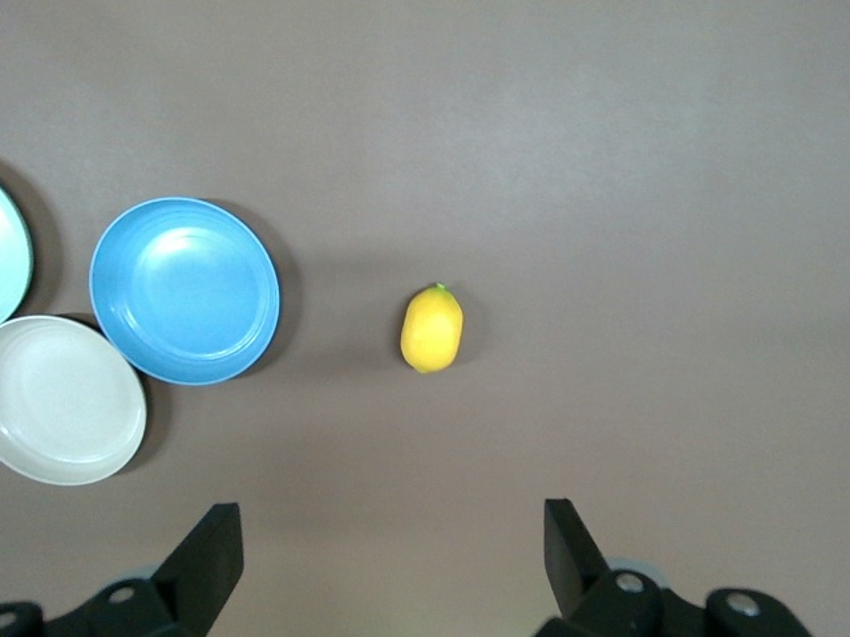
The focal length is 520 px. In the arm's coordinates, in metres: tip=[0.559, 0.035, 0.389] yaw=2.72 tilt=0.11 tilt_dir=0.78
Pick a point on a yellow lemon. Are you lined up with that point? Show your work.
Yellow lemon: pixel (432, 328)
Spot straight below the gripper: (427, 308)
Gap right in the image: about 0.005 m
Gap up in the image: about -0.018 m
Image right, in the arm's axes = (cos(yaw), sin(yaw)) = (cos(2.72), sin(2.72)) = (-0.912, 0.409)
Image up, in the arm's axes = (-sin(yaw), cos(yaw)) = (-0.409, -0.912)
Move = gap right * image right + gap up * image up = 0.005 * (-0.912, 0.409) + (-0.018) * (-0.409, -0.912) = (0.003, 0.018) m
New position = tip + move = (0.559, 0.035) + (0.003, 0.018) = (0.562, 0.053) m
Distance to move = sqrt(0.003^2 + 0.018^2) = 0.018 m
Lined up (within 0.02 m)? 0.018 < 0.02, so yes
